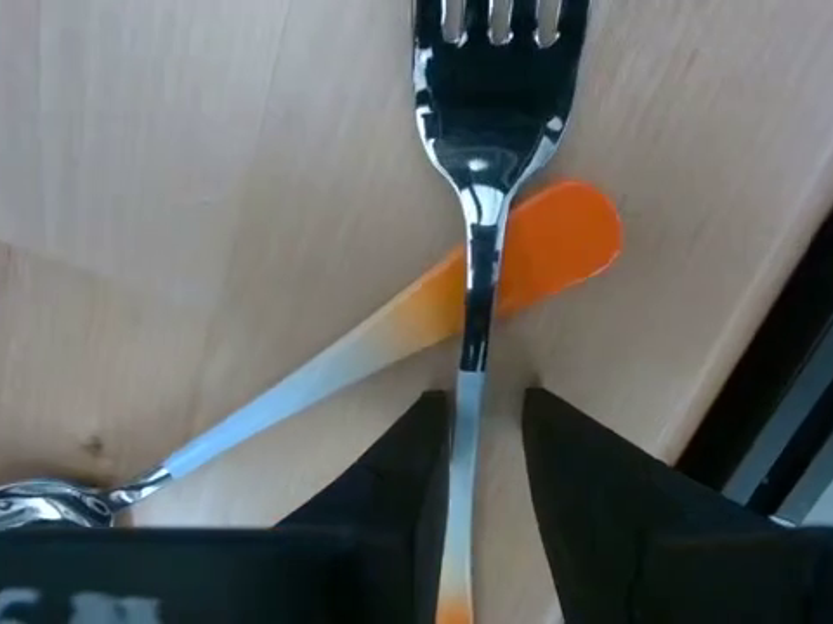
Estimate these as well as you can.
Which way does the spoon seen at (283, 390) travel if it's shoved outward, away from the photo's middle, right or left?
left
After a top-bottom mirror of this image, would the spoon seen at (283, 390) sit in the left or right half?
left
